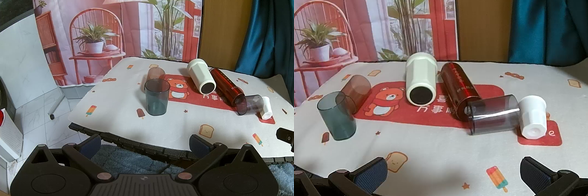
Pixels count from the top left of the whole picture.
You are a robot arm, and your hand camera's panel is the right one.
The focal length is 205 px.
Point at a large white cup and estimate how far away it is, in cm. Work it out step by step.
Location: (420, 80)
Opposite edges: (405, 79), (436, 79)
Size in the image = 436 - 405 = 31 px
Actual size: about 7.4 cm
Distance from the camera = focal length * actual size / size in the image = 205 * 7.4 / 31 = 48.9 cm
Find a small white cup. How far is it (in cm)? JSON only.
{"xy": [532, 120], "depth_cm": 34.9}
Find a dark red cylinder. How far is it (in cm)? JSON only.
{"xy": [460, 89], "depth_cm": 42.7}
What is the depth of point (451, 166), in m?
0.340
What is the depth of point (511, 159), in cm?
34.1
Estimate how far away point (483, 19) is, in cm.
69.3
